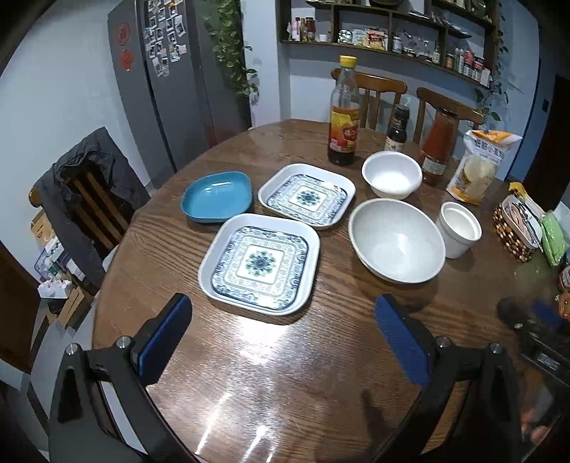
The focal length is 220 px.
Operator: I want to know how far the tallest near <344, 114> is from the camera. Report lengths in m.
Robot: 0.366
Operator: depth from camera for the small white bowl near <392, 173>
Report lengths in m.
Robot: 0.378
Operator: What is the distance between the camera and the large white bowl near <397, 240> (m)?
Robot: 0.303
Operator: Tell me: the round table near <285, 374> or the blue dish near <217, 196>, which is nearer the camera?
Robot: round table
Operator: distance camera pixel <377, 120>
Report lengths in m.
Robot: 1.167
